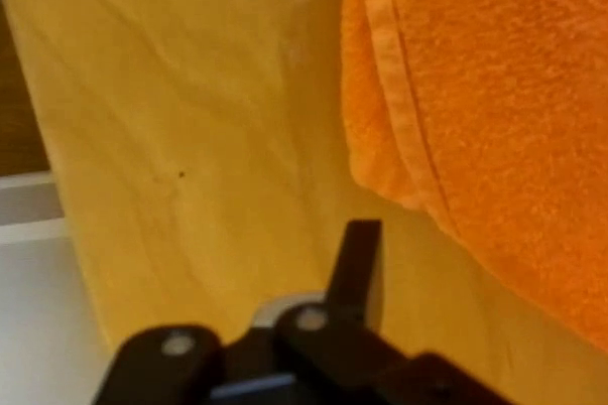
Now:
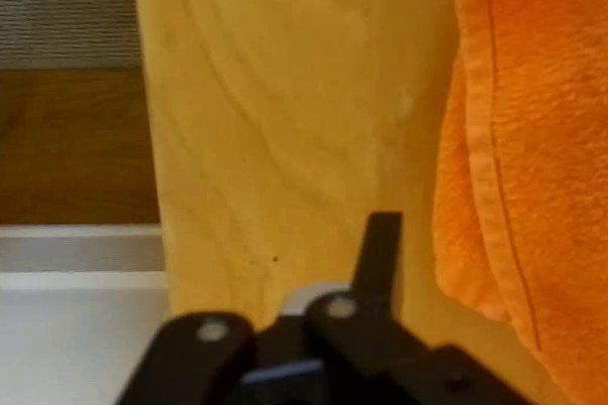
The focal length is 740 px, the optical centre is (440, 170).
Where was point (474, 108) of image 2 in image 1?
out of view
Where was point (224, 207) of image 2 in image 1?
[114, 123]
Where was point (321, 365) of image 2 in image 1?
on the gripper
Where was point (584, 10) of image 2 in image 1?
out of view
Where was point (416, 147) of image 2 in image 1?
[319, 36]
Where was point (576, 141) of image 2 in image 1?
[489, 7]
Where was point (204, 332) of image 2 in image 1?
on the gripper
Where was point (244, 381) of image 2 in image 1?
on the gripper
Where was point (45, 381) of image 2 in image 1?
out of view
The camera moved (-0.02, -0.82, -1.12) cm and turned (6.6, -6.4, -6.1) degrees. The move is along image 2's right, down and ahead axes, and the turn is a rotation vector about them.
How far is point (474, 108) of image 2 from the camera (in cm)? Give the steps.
Same point in image 1: out of view, so can't triangulate
Depth ≈ 19.2 cm
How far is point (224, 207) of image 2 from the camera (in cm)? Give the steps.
Same point in image 1: (114, 123)
Lens distortion: small
Corrected for the turn = (114, 123) rotated by (-6.6, 6.4, 6.1) degrees = (211, 180)
Shift in y = 180 - 207 = -27 px
Pixels from centre = 180 - 170 = 10 px
Depth = (focal length · move down - pixels from centre · move ahead) / shift = (740 · (-0.82) - 10 · (-1.12)) / (-27) = (-606.8 - (-11.2)) / (-27) = -595.6 / (-27) = 22.1 cm
